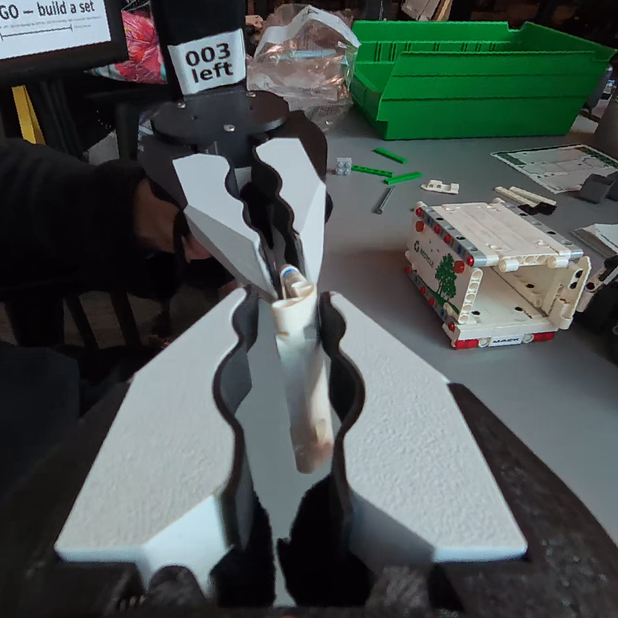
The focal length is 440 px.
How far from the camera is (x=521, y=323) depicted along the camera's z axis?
297mm

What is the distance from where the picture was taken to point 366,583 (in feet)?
0.59

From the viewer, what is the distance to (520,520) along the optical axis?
0.07 m

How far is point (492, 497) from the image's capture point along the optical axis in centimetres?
6.9

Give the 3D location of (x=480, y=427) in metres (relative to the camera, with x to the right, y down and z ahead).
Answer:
(0.032, 0.023, 0.083)

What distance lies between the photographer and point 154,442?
78mm

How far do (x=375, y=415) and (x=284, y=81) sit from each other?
2.107 ft

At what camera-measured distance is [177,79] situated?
25.0 centimetres

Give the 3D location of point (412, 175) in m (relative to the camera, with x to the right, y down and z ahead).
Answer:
(0.116, -0.147, 0.515)

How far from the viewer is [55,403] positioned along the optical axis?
302mm

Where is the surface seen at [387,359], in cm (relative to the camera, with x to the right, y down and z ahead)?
(1.8, 1.2, 10.1)

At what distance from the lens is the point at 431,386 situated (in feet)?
0.31

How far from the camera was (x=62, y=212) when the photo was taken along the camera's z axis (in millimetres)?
351
